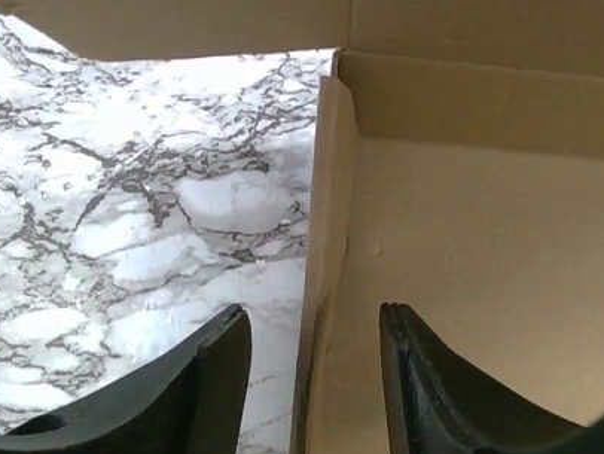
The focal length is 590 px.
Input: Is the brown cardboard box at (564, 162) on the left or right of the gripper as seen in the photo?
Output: right
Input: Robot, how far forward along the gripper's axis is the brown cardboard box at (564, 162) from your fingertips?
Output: roughly 7.6 centimetres
